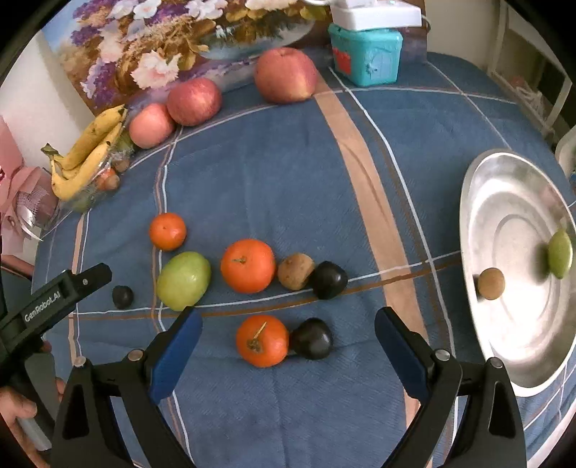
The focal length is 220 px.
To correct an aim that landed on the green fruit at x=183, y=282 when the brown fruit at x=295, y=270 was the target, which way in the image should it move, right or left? Right.
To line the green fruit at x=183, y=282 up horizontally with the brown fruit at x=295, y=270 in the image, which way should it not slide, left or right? Left.
